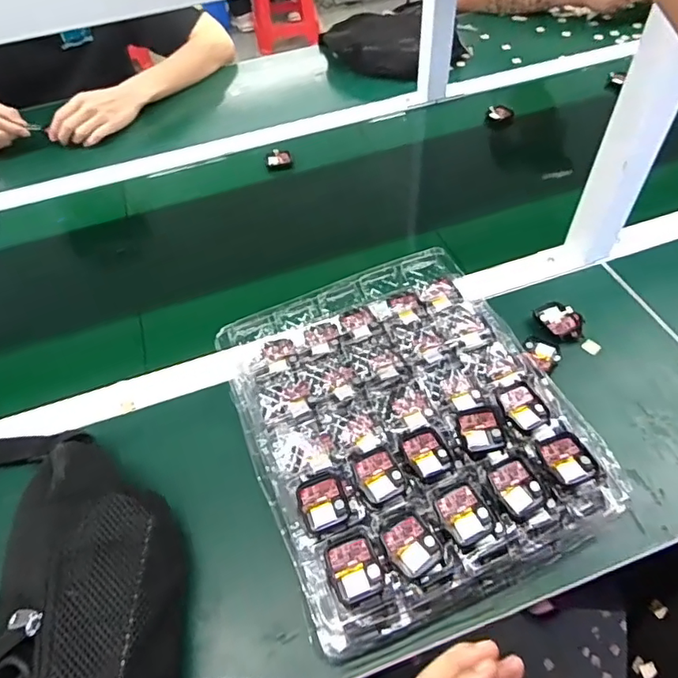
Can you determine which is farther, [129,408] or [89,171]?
[89,171]

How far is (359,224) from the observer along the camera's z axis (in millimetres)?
1110

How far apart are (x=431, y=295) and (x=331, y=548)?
272mm

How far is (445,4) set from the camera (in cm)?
78.2

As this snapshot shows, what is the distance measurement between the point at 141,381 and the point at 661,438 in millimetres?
549

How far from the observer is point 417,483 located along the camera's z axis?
1.443ft

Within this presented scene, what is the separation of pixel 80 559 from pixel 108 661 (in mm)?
70

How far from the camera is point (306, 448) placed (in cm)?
46.5

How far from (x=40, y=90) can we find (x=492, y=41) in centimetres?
98.3

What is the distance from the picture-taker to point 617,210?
0.60m

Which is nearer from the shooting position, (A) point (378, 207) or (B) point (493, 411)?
(B) point (493, 411)

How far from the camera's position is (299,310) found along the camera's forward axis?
0.54 metres

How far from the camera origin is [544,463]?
44.2 centimetres

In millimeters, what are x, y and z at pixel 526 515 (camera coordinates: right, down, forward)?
(148, 138, 426)

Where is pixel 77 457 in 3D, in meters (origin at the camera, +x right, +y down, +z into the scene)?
(-0.233, 0.104, 0.467)

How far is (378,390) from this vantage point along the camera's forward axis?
49.9 centimetres

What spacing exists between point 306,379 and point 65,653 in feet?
0.88

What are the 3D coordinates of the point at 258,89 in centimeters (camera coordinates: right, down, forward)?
(-16.1, -50.0, 99.7)

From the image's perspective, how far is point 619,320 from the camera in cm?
60.5

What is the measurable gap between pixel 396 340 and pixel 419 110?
1.867 feet

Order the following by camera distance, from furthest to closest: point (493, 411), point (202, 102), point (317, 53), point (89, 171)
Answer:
point (317, 53), point (202, 102), point (89, 171), point (493, 411)

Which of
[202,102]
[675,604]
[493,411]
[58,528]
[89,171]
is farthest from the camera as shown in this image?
[202,102]

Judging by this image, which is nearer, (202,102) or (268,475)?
(268,475)
